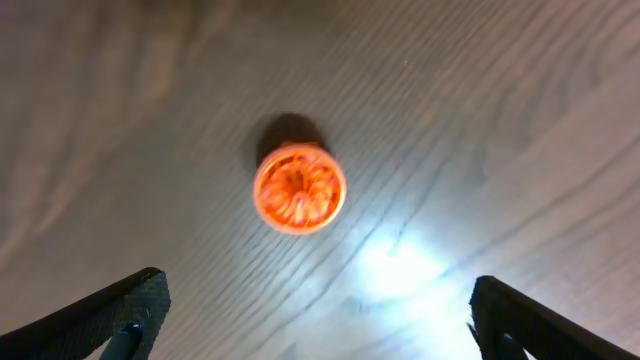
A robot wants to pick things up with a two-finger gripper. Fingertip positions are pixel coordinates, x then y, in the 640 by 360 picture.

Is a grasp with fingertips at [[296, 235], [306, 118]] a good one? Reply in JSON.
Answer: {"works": true}

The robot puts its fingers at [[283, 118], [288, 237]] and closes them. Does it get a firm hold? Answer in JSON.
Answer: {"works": true}

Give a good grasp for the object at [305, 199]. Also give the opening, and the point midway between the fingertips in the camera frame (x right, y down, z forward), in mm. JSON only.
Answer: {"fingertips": [[239, 183], [359, 178]], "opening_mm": 71, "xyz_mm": [-10, 2, 191]}

